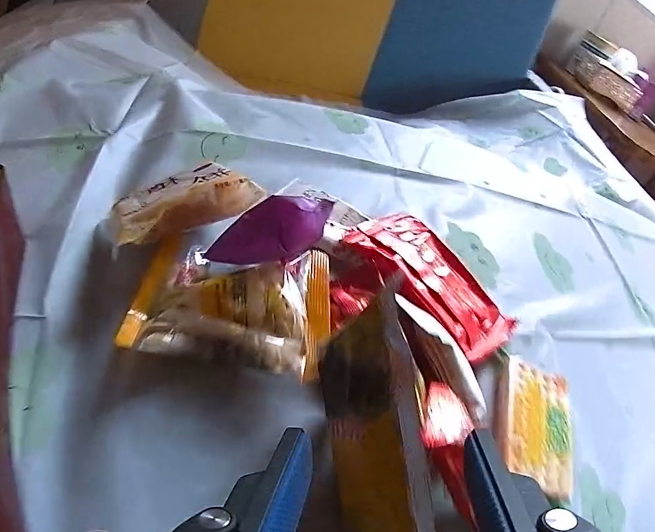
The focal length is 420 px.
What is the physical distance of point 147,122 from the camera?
314 mm

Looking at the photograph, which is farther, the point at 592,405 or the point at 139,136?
the point at 139,136

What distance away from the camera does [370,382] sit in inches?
5.78

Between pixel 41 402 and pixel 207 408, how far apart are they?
0.085 metres

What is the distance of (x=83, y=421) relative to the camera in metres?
0.160

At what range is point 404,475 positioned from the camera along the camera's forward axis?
0.134 meters

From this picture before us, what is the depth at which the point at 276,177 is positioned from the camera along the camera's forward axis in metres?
0.305

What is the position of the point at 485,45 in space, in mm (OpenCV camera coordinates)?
(333, -514, 819)

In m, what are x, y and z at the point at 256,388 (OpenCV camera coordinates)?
(-0.035, 0.057, 0.193)

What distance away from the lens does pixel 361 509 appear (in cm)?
14.8

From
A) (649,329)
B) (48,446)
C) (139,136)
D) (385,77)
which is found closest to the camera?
(48,446)

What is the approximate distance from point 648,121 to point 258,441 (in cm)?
150.4

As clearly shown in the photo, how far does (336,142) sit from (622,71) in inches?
43.11

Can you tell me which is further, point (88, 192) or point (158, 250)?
point (88, 192)

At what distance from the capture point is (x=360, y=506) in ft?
0.486

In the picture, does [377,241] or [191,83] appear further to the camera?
[191,83]

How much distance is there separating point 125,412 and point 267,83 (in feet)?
2.637

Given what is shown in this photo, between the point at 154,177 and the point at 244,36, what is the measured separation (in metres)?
0.664

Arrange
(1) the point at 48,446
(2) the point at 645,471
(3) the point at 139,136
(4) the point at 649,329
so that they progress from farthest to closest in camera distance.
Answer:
(4) the point at 649,329
(3) the point at 139,136
(2) the point at 645,471
(1) the point at 48,446

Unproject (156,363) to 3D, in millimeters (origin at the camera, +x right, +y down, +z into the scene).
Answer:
(-83, 44, 188)

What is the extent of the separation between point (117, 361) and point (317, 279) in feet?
0.354

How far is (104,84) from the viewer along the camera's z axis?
0.354m

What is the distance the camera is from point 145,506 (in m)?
0.142
